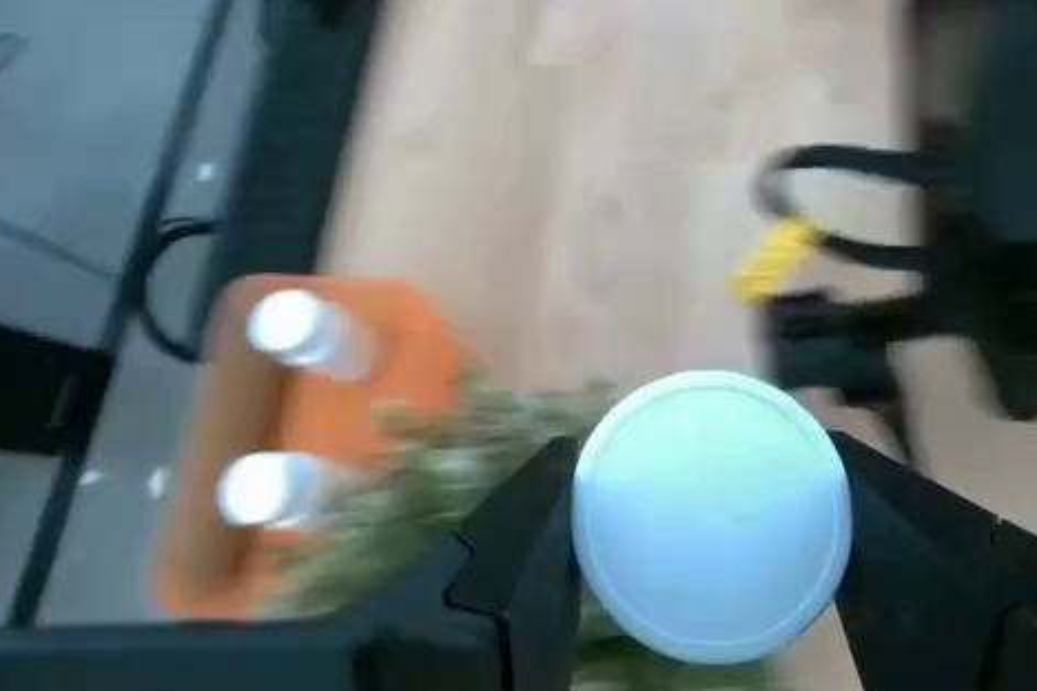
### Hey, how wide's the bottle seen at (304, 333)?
4.0cm

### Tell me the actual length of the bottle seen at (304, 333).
7.2cm

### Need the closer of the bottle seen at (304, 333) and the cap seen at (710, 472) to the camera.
The cap

